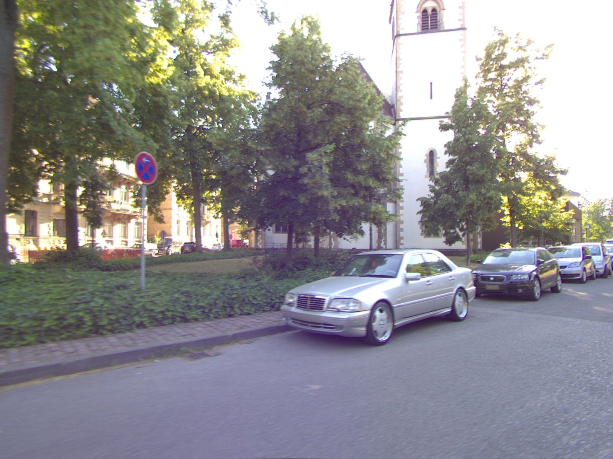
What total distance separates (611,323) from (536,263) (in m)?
4.11

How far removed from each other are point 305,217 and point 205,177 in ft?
70.7

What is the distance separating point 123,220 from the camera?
149ft

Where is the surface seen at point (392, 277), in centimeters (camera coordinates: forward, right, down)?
(635, 143, 76)

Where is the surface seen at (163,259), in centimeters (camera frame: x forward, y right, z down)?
(2241, -862, 171)

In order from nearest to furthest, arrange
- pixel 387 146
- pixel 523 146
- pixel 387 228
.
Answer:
pixel 387 146 < pixel 523 146 < pixel 387 228

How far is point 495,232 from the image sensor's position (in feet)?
132

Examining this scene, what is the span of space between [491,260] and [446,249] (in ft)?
77.9

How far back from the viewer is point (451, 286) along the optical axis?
24.5 feet

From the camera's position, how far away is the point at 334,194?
10109mm

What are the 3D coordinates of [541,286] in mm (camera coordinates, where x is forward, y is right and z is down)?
(12785, 7736, 1818)

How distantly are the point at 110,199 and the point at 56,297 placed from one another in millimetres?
40867

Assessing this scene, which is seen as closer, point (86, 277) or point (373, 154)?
point (86, 277)

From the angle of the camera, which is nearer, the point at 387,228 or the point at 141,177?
the point at 141,177

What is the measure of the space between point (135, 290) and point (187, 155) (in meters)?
21.8

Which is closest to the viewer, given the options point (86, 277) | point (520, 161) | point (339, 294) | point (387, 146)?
point (339, 294)

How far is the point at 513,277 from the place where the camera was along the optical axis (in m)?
10.2

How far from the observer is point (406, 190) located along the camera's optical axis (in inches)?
1367

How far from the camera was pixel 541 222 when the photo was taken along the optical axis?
2533cm

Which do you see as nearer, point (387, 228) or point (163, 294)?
point (163, 294)

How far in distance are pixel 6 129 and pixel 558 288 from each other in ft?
49.6

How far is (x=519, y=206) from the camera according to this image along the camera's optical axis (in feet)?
82.6

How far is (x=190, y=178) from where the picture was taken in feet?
96.1
